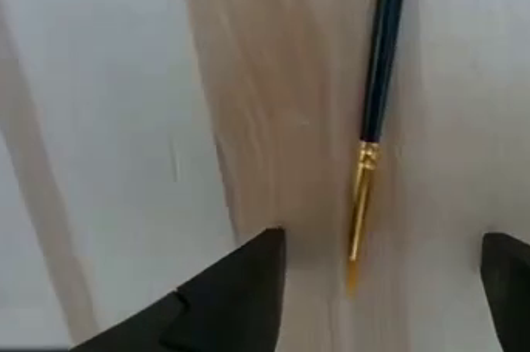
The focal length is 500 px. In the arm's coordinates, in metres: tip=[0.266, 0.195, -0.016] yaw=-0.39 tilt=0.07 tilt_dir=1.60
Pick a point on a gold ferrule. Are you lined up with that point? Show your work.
Gold ferrule: pixel (368, 147)
Where the gripper would land: (389, 252)
Error right in the image ~ -0.005 m
Error up in the image ~ 0.025 m
Image right, in the arm's axes = (cos(yaw), sin(yaw)) = (cos(-0.39), sin(-0.39)) = (0.925, -0.380)
Image up, in the arm's axes = (-sin(yaw), cos(yaw)) = (0.380, 0.925)
Move = error right * image right + error up * image up = -0.005 * (0.925, -0.380) + 0.025 * (0.380, 0.925) = (0.005, 0.025) m
New position = tip + move = (0.266, 0.195) + (0.005, 0.025) = (0.271, 0.220) m
Distance to move = sqrt(0.005**2 + 0.025**2) = 0.025 m
Lined up (within 0.02 m)? 0.025 >= 0.02, so no
